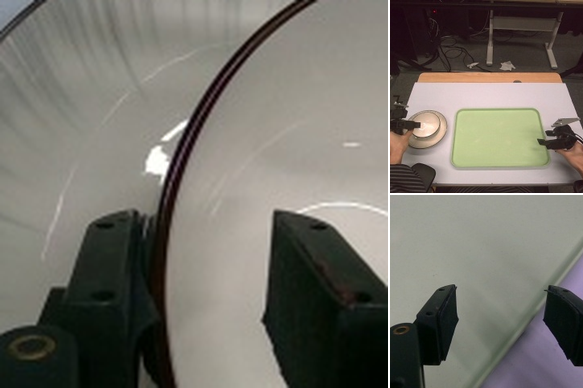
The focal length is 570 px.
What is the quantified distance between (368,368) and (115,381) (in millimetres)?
34

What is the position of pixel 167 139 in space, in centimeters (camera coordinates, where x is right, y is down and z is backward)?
(-1.0, -2.0, -21.2)

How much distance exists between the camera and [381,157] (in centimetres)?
19.3

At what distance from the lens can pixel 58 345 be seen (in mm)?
68

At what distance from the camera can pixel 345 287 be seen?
0.255ft

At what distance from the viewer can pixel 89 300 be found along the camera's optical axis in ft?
0.251

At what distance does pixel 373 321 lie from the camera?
74mm

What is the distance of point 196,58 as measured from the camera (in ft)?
0.721

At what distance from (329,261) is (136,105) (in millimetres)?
140

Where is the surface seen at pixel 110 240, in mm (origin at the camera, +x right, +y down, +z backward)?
(-15, 8, -97)

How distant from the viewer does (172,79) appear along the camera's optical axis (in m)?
0.217

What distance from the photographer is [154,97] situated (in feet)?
0.704

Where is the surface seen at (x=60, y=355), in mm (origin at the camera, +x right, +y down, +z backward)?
(-16, 19, -66)

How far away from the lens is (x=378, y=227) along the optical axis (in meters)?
0.196
